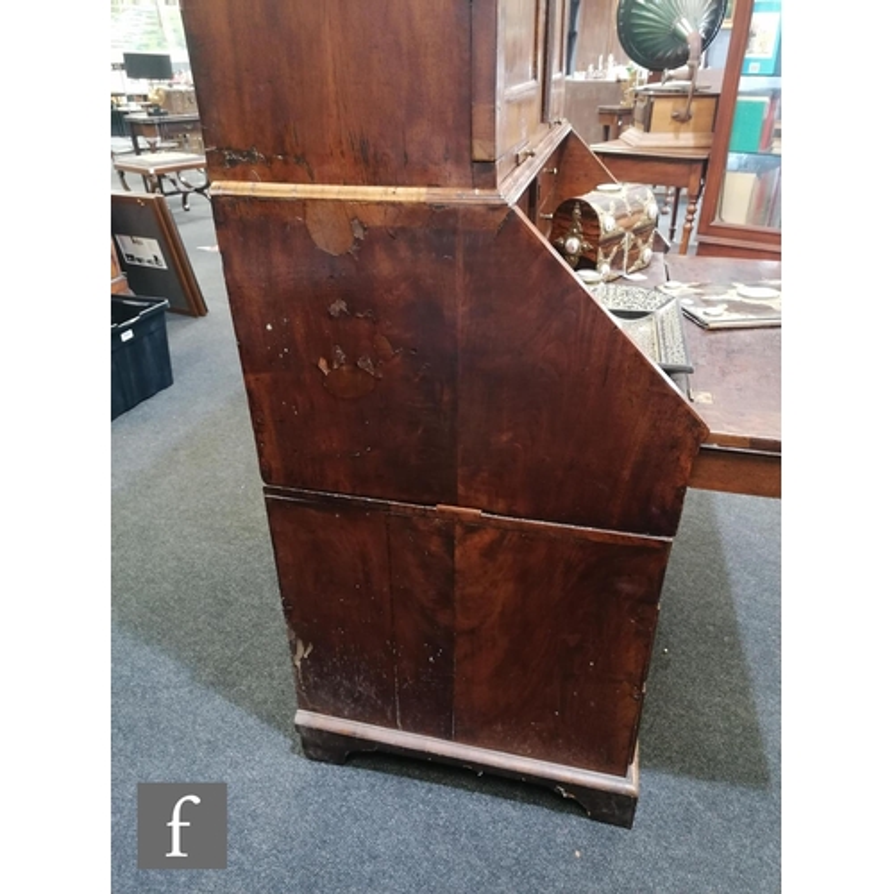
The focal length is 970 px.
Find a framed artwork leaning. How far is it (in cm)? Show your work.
Pixel: (154, 251)
Edges: (117, 190), (190, 315)
Size in pixels = √((190 − 117)² + (315 − 190)²) = 145 px
Real size ≈ 56.3 cm
Depth = focal length × real size ÷ size in pixels = 970 × 56.3 ÷ 145 = 376.6 cm
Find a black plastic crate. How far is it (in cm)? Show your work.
Pixel: (138, 351)
Edges: (131, 408), (142, 297)
Size in pixels = √((142 − 131)² + (408 − 297)²) = 112 px
Real size ≈ 36.3 cm
Depth = focal length × real size ÷ size in pixels = 970 × 36.3 ÷ 112 = 314.4 cm
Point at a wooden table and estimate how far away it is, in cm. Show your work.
Pixel: (735, 387)
Edges: (719, 258), (746, 492)
Size in pixels = √((746 − 719)² + (492 − 258)²) = 236 px
Real size ≈ 36.3 cm
Depth = focal length × real size ÷ size in pixels = 970 × 36.3 ÷ 236 = 149.2 cm
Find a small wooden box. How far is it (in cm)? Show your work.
Pixel: (607, 229)
Edges: (553, 242), (657, 217)
Size in pixels = √((657 − 553)² + (242 − 217)²) = 107 px
Real size ≈ 20.9 cm
Depth = focal length × real size ÷ size in pixels = 970 × 20.9 ÷ 107 = 189.5 cm
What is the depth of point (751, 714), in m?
1.965
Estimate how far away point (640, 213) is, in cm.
195.2
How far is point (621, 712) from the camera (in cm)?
164.8
